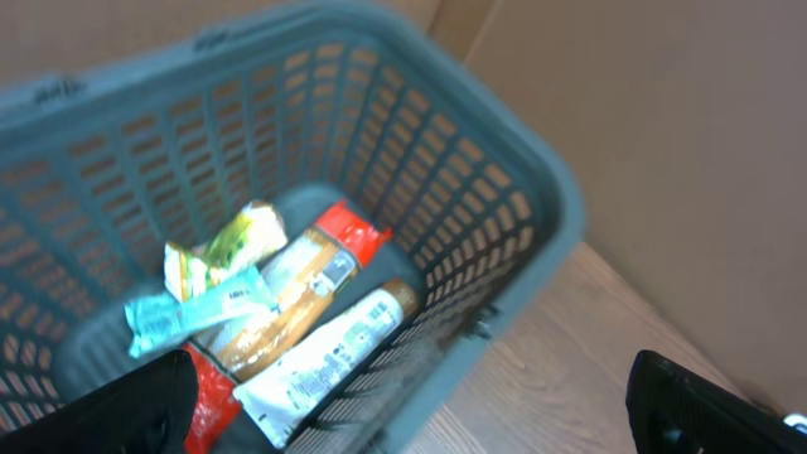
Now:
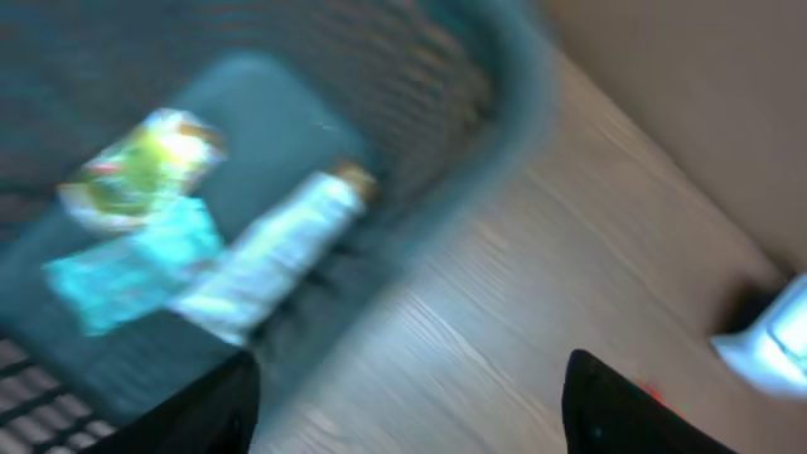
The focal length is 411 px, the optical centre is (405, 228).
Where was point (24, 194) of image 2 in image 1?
[129, 270]
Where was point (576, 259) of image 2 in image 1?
[582, 381]
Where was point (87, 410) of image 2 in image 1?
out of view
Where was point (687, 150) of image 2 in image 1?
[660, 293]
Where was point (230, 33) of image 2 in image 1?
[313, 168]
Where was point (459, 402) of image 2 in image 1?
out of view
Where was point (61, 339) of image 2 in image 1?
hidden
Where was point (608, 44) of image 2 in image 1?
[588, 206]
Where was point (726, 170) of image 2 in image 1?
[694, 310]
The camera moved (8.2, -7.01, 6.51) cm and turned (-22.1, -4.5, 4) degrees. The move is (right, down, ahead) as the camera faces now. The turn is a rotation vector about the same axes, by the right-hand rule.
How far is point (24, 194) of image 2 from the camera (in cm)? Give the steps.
Match in image 1: (129, 270)
Lens distortion: small
With the camera's turn undone = (129, 270) rotated by (22.1, 4.5, -4) degrees = (165, 128)
Disparity in x = 165 - 24 = 141 px
Pixels from centre = 165 - 405 = -240 px
Depth = (focal length · move right - pixels from centre · move ahead) / disparity = (411 · 8.2 - (-240) · 6.51) / 141 = (3370.2 - (-1562.4)) / 141 = 4932.6 / 141 = 35.0 cm
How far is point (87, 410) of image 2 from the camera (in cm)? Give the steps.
Match in image 1: out of view, so can't triangulate
Depth ≈ 35.3 cm
